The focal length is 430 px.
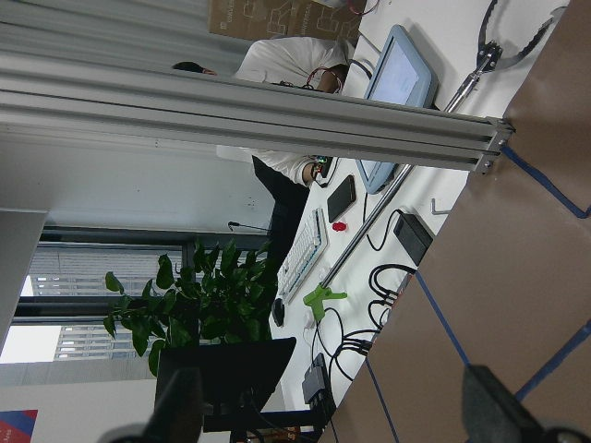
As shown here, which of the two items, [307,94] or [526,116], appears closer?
[307,94]

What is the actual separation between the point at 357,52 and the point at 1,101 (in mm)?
886

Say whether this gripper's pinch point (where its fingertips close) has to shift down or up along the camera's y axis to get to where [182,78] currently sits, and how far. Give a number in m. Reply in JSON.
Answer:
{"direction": "up", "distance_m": 0.191}

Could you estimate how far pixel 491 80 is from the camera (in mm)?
641

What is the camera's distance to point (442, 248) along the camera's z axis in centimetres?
61.6

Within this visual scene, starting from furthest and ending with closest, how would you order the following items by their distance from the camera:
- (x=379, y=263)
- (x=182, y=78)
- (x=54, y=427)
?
(x=54, y=427)
(x=379, y=263)
(x=182, y=78)

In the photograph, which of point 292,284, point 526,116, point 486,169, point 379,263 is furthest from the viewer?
point 292,284

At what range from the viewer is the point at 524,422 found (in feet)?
0.362

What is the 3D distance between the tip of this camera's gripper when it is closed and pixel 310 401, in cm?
114.1

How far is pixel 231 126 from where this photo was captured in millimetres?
423

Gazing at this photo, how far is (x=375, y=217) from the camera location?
84.0 cm

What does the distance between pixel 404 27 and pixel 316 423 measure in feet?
3.296

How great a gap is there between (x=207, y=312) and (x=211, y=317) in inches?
2.14

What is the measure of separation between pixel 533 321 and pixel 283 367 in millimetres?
728

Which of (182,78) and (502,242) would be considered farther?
(502,242)

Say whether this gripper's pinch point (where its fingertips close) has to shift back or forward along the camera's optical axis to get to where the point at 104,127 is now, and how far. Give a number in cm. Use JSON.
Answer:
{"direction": "forward", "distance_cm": 24.2}

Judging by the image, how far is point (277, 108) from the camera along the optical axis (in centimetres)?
42.6

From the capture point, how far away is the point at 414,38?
2.774ft

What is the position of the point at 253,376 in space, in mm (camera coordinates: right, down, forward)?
(-118, 395, 1072)

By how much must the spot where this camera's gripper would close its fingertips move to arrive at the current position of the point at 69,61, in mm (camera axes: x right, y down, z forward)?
(-214, -198, 214)

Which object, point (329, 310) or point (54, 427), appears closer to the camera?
point (329, 310)

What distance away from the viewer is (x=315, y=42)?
138.9 centimetres

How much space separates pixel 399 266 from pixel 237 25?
224.8 cm

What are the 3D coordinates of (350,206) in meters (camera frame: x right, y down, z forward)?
(0.126, -0.032, 1.082)

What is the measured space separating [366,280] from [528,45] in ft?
1.911

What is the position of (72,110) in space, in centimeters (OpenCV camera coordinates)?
(-20.9, -9.9, 39.0)

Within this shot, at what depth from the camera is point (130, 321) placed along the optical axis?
108.69 inches
